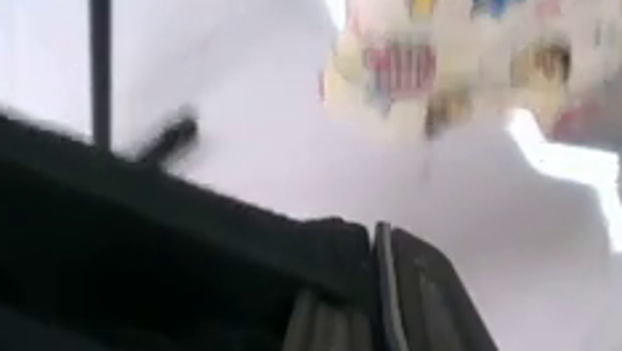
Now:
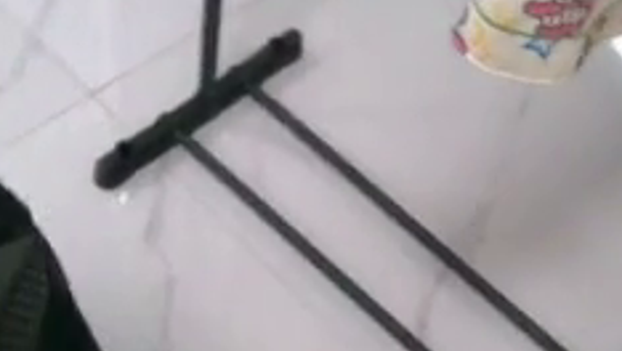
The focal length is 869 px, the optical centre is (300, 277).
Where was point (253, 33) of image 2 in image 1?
[145, 120]
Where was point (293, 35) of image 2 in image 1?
[187, 122]
